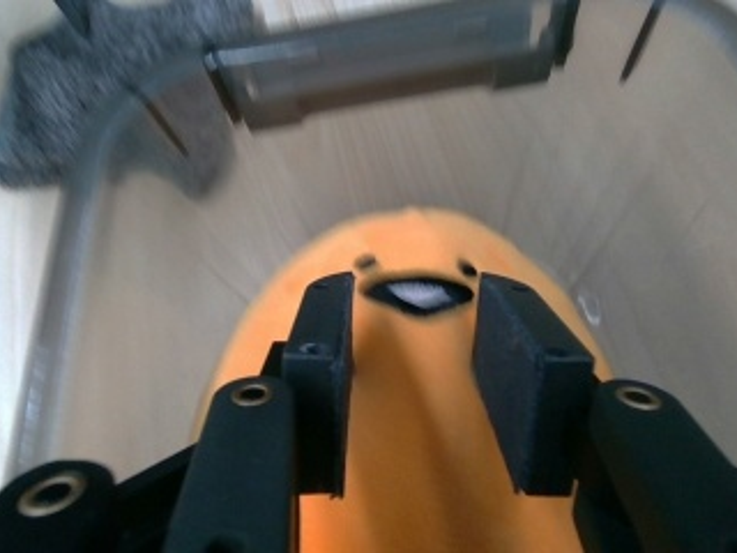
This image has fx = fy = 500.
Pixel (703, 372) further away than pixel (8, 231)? no
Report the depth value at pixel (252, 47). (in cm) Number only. 13.2
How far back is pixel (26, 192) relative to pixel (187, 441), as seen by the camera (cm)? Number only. 6.8
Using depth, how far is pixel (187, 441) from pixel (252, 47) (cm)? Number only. 16.8
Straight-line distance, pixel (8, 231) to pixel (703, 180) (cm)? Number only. 36.7
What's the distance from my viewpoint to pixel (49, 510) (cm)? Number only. 5.2
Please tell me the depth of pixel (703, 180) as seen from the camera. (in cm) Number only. 24.0
